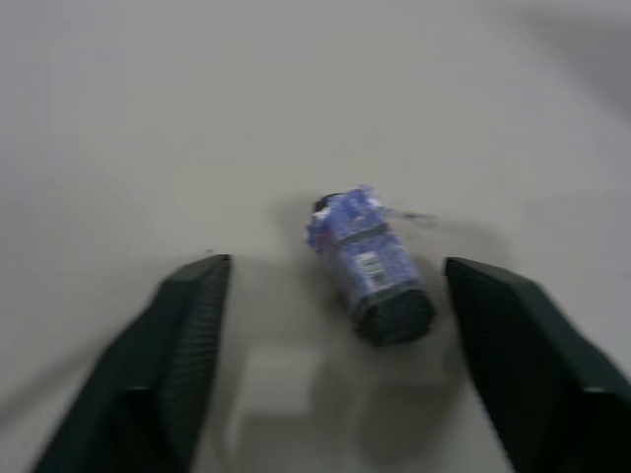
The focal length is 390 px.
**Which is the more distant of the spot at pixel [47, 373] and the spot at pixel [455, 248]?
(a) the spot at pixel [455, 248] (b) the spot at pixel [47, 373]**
a

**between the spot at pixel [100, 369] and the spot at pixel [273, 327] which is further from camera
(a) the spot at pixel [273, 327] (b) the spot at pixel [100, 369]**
a

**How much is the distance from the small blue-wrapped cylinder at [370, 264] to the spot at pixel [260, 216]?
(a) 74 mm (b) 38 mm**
b

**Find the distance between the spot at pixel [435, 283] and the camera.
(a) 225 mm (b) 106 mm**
b

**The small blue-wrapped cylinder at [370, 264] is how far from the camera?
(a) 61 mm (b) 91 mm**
b

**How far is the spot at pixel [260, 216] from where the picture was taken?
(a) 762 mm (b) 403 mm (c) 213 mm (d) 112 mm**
d

